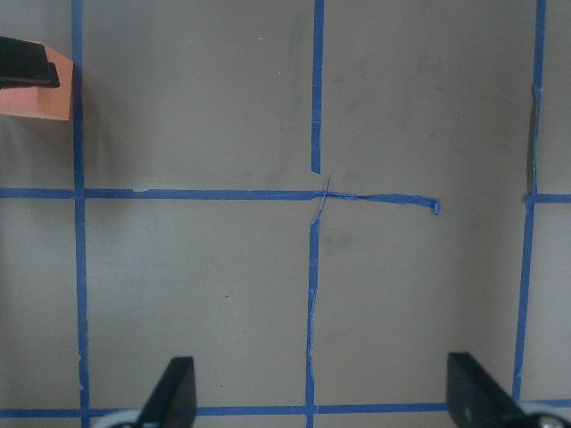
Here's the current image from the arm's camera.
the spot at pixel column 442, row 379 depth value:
47.0 centimeters
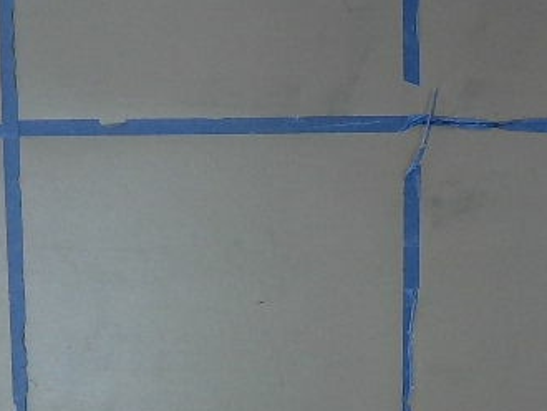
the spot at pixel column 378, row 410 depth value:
48.0 centimeters
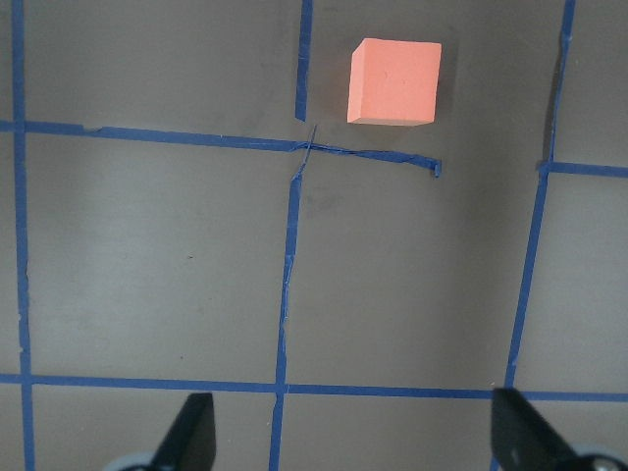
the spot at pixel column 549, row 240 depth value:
45.3 centimeters
